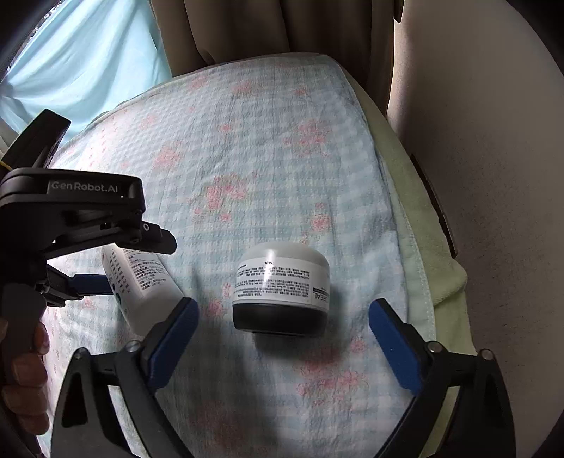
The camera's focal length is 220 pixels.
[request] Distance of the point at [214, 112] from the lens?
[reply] 25.1 centimeters
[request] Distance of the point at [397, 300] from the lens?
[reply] 13.0 centimeters
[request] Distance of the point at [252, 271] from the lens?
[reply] 11.1 centimeters
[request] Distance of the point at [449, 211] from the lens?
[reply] 30.1 centimeters
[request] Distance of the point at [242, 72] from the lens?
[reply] 29.8 centimeters
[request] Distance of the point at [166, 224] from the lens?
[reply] 18.7 centimeters
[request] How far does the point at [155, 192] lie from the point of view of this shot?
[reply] 20.7 centimeters
